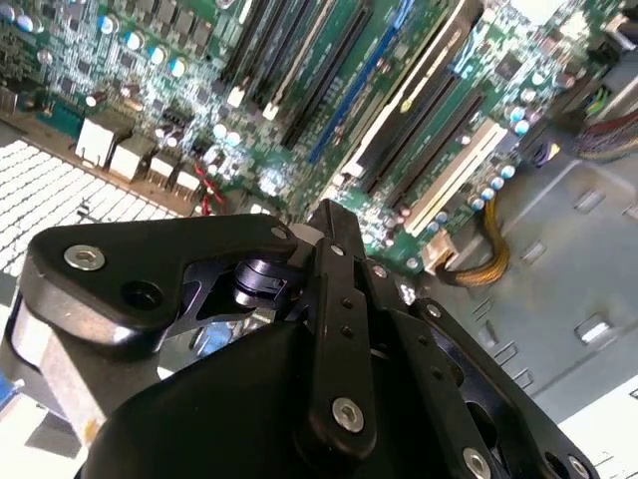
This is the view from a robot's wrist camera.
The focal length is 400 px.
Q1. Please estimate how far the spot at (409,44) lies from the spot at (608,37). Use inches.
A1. 5.0

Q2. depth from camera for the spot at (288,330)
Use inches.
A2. 3.4

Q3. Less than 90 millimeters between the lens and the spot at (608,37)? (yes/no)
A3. No.

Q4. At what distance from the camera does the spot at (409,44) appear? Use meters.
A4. 0.174

